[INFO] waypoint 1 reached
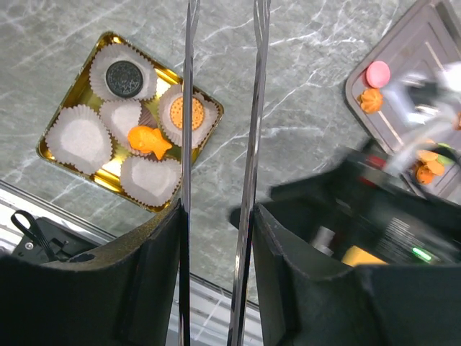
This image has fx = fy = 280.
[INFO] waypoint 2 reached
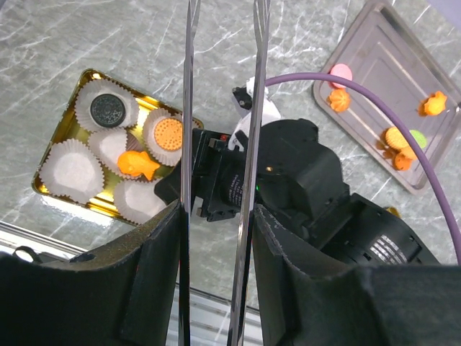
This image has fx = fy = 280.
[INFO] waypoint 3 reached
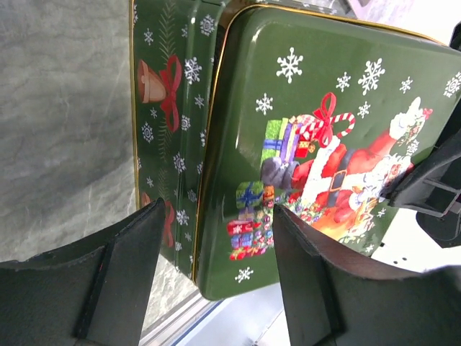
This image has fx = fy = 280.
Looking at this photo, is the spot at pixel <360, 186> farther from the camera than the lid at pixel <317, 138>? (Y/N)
Y

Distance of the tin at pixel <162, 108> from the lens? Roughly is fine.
It's 14 cm away.

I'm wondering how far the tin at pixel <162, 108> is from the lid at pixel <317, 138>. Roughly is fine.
That's roughly 8 cm.

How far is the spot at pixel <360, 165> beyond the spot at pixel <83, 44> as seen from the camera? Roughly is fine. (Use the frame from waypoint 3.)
by 5 cm

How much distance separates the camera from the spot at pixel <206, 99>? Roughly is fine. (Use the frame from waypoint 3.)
12 cm, roughly.

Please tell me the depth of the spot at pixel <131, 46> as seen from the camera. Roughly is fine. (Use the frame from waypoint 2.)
Looks like 41 cm.

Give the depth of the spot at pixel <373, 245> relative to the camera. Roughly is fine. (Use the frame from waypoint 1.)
It's roughly 20 cm from the lens.

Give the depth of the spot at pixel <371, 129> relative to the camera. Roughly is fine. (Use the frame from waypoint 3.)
The spot at pixel <371, 129> sits about 16 cm away.

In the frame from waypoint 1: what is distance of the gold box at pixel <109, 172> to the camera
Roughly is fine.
It's roughly 38 cm from the lens.

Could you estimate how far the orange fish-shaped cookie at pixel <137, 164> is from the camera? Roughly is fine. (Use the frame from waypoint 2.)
About 39 cm from the camera.

